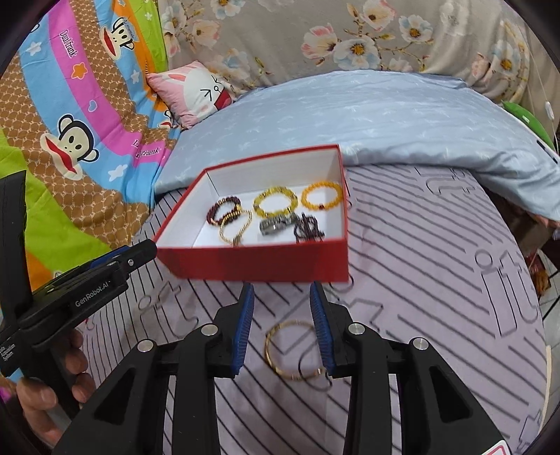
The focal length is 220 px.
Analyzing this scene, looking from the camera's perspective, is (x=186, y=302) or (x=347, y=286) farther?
(x=186, y=302)

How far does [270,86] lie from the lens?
3.057ft

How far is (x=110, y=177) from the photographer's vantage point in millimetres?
439

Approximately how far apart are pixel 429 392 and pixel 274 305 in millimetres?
182

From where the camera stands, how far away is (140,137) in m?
0.552

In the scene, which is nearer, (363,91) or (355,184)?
(355,184)

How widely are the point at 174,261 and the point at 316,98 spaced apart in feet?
2.207

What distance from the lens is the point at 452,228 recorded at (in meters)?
0.207

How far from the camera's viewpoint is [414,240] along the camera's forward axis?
0.216 m

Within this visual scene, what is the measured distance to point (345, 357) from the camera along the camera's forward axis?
6.6 centimetres

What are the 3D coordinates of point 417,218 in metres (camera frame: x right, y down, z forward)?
(0.172, -0.022, 0.234)

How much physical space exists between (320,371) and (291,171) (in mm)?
276

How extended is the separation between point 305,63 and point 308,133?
28.96 inches

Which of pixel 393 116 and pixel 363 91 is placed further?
pixel 363 91

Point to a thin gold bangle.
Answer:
(287, 350)

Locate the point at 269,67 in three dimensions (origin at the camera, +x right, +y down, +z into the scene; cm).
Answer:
(-5.7, -83.1, 83.8)

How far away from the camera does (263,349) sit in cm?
18.5

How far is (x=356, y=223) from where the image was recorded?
0.260 metres
